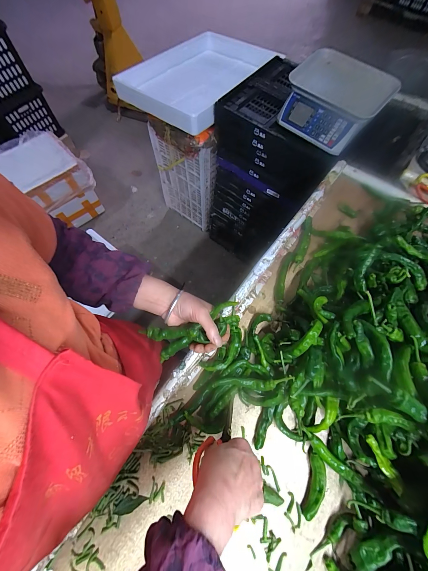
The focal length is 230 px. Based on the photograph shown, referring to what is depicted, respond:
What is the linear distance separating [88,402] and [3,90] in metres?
1.990

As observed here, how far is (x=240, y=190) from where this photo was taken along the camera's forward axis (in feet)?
3.444

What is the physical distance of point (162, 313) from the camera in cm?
39.1

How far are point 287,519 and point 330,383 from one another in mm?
230

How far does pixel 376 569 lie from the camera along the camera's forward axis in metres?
0.318

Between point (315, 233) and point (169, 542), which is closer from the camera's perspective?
point (169, 542)

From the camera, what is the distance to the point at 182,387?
454mm

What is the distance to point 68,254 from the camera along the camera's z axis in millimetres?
332

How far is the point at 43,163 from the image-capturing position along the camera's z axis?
126.7 centimetres

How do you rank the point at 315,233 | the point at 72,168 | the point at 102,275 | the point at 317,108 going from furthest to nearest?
the point at 72,168
the point at 317,108
the point at 315,233
the point at 102,275

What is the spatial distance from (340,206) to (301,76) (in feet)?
1.509

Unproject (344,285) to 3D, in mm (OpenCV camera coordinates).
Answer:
(268, -1, 476)

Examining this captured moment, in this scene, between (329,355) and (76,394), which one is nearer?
(76,394)

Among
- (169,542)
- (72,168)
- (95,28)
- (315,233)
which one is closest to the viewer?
(169,542)

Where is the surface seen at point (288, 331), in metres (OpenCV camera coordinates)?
(0.142, 0.088, 0.446)

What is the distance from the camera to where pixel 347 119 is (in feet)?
2.283

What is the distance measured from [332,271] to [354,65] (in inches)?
28.75

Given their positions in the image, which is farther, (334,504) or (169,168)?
(169,168)

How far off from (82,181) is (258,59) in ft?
3.553

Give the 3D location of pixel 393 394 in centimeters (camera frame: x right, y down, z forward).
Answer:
(23.4, 14.2, 30.4)

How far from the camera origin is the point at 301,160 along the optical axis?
0.801m

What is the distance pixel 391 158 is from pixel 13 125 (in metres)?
2.066

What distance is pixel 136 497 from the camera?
386 millimetres
